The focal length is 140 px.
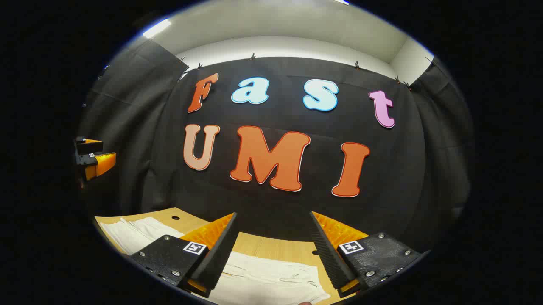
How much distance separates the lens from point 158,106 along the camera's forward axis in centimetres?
71.7

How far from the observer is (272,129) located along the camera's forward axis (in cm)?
55.7

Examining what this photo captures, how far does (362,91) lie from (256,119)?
518 mm

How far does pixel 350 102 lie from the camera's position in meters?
0.466

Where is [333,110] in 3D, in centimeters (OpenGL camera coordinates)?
(26.7, 25.9, -49.0)

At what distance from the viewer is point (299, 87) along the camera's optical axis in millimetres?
527

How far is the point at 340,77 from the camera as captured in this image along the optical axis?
1.535ft

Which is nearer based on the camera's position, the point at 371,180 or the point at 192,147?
the point at 371,180

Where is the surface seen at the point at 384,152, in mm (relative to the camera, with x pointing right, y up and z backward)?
(463, 62, -418)

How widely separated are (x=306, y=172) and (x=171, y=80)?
4.230ft

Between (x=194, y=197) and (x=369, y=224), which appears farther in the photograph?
(x=194, y=197)

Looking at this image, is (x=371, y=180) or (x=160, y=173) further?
(x=160, y=173)

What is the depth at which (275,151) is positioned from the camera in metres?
0.535

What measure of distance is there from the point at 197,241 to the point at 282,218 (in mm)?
507

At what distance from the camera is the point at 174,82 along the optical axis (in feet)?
2.432

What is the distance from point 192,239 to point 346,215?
0.551 meters

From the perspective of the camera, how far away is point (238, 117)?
1.989 ft
